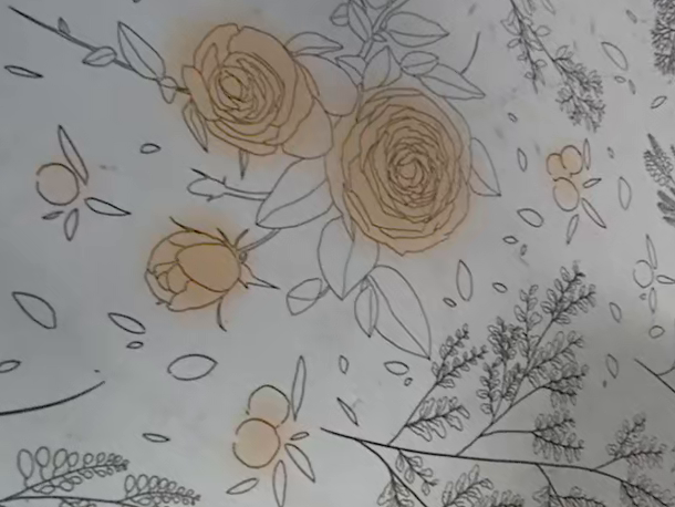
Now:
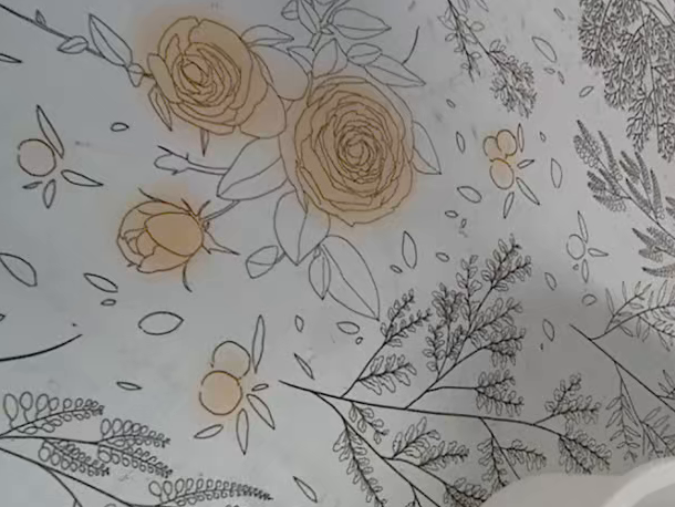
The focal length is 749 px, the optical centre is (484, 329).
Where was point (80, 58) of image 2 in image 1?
[107, 71]
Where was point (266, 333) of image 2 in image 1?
[307, 376]
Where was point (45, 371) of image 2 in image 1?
[64, 423]
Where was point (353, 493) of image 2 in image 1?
out of view
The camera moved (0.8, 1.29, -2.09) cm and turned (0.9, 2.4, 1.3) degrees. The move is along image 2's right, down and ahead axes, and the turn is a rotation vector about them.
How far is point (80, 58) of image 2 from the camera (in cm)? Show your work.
Same point in image 1: (107, 71)
Lens distortion: small, but non-square pixels can throw off triangulation
Depth by eye ~ 16.9 cm
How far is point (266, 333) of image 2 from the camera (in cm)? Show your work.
Same point in image 1: (307, 376)
Lens distortion: small
Without the rotation = (307, 376) rotated by (-0.9, -2.4, -1.3) degrees = (275, 393)
Disparity in y = 393 - 333 = 60 px
Pixels from centre = 393 - 329 = 64 px
Depth = (focal length * move down - pixels from centre * move ahead) / disparity = (749 * 1.29 - 64 * (-2.09)) / 60 = (966.21 - (-133.76)) / 60 = 1099.97 / 60 = 18.3 cm
